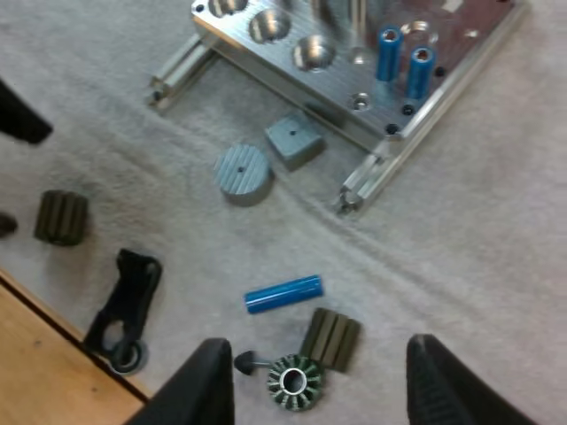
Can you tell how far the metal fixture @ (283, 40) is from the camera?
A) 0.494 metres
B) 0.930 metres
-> A
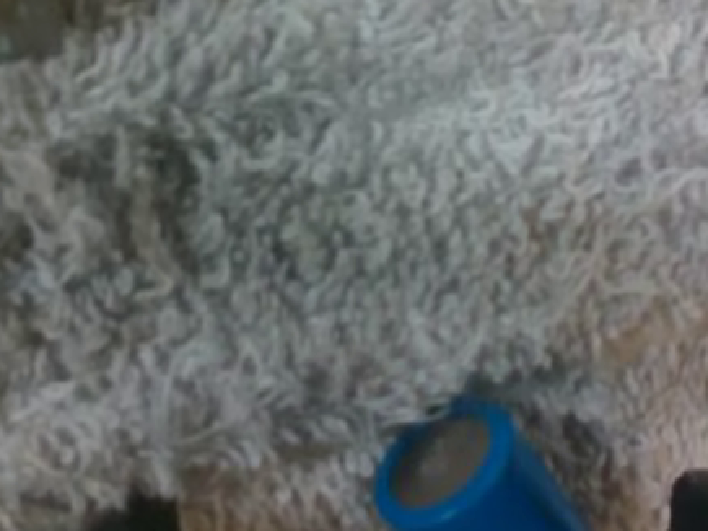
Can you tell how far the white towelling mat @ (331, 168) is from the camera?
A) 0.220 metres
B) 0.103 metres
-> B
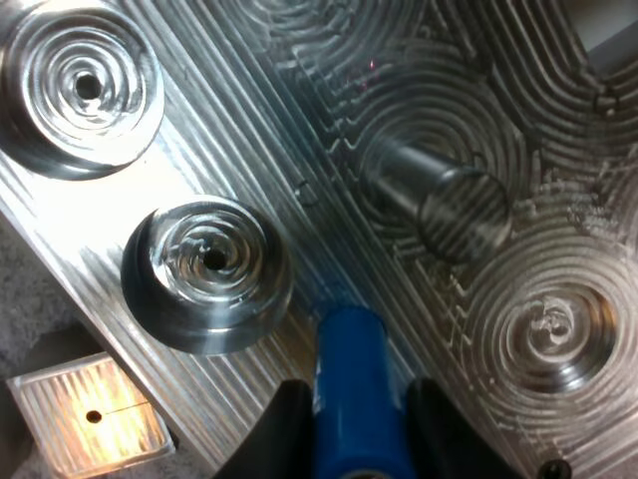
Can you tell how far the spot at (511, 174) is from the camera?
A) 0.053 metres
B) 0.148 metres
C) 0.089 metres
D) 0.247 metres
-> B
